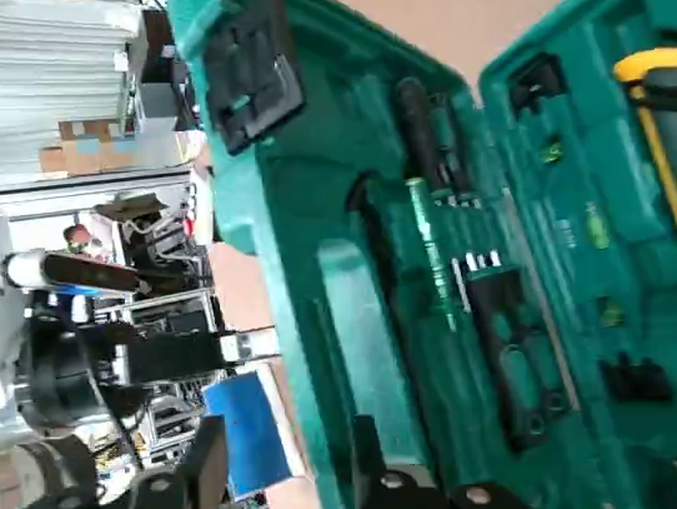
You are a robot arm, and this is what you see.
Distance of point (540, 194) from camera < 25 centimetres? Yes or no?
no
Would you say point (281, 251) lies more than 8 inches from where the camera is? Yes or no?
no
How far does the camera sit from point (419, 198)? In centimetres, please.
24.8 centimetres
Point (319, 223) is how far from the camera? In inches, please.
7.2 inches
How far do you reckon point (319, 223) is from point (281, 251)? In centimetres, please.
2.8 centimetres
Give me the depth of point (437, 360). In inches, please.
8.5 inches
